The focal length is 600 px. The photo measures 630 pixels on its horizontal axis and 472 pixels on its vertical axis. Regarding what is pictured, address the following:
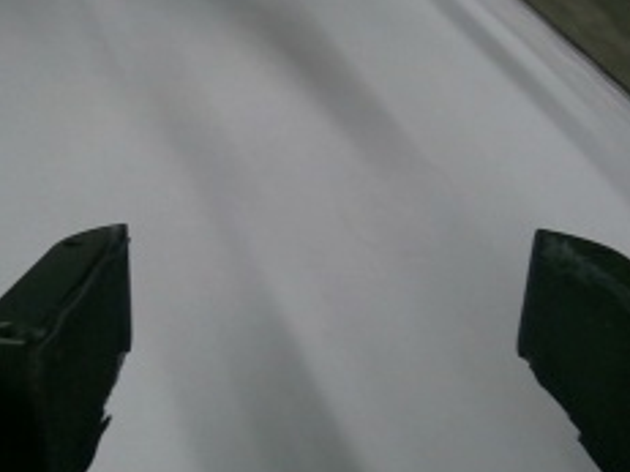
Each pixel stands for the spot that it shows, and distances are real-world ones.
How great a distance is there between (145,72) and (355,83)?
0.267 ft

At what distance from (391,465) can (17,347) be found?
11.8 centimetres

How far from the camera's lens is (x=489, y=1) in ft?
0.808

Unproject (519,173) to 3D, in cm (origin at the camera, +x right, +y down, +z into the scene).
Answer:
(6.8, -2.1, 20.4)

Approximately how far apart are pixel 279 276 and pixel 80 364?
110 millimetres

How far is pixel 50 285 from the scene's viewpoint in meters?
0.075

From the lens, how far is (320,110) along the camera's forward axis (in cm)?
21.6

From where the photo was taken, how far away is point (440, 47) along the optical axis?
233 mm

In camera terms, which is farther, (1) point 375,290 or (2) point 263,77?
(2) point 263,77

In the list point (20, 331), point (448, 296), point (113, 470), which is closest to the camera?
point (20, 331)

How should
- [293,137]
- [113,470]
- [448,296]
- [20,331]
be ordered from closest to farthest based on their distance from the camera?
[20,331] < [113,470] < [448,296] < [293,137]

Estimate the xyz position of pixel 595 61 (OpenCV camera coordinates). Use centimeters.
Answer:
(10.5, -6.6, 23.0)

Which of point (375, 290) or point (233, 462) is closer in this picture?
point (233, 462)

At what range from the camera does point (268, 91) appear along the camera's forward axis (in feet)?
0.723

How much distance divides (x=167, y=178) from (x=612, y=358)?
0.500ft

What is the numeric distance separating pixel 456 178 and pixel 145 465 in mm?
130

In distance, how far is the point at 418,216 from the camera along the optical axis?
19.5 cm

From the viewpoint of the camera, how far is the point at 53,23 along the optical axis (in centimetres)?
23.8

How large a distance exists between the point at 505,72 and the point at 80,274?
19.3 cm

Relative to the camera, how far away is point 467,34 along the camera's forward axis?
237 millimetres

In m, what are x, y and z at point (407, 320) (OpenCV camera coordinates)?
(0.027, 0.025, 0.177)

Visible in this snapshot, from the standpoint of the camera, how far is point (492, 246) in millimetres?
190

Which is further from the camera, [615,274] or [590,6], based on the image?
[590,6]
